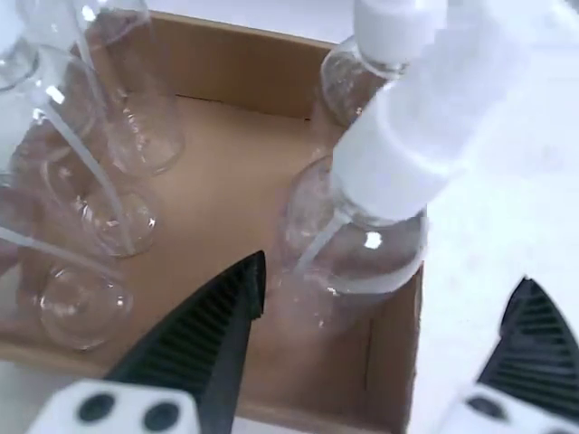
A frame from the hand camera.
the surface at (x=243, y=102) camera range - 23 centimetres
camera range to the surface at (x=164, y=333) - 9 centimetres
the surface at (x=510, y=121) distance from lens - 26 centimetres
lens-to-surface at (x=175, y=27) distance - 20 centimetres
distance from camera to the surface at (x=492, y=316) - 21 centimetres
d(the surface at (x=553, y=156), the surface at (x=492, y=316)) - 12 centimetres
